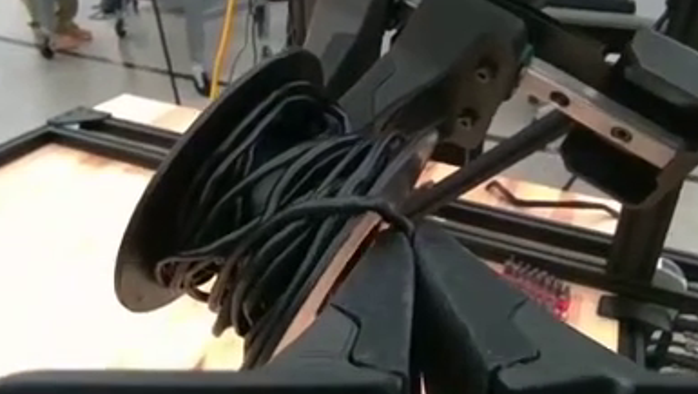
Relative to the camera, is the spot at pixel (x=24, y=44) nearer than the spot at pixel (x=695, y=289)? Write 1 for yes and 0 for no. 0
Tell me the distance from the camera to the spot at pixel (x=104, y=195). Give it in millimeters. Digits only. 687
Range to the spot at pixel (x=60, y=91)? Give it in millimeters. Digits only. 2971
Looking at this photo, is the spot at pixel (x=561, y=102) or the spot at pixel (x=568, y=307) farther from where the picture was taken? spot at pixel (x=568, y=307)
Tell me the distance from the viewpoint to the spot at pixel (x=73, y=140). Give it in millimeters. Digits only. 786
